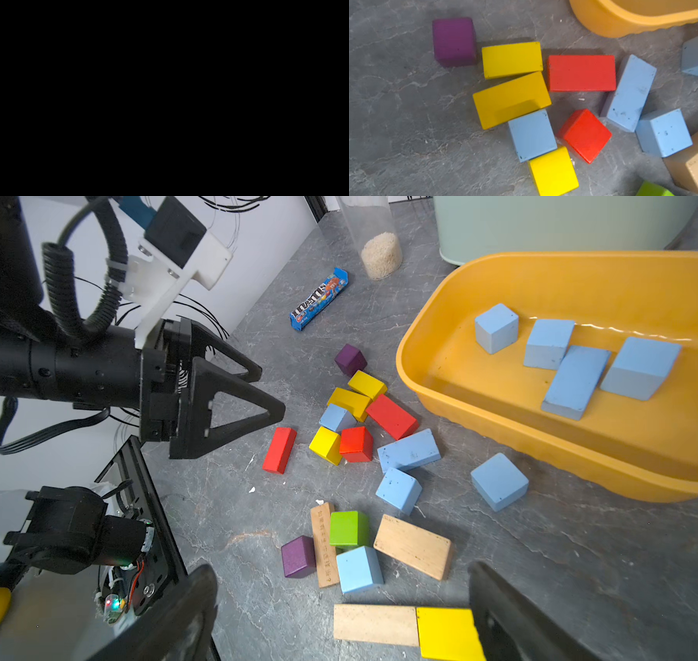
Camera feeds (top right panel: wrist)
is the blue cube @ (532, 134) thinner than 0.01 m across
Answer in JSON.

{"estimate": false}

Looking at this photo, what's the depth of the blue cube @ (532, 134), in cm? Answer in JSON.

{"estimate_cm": 17.8}

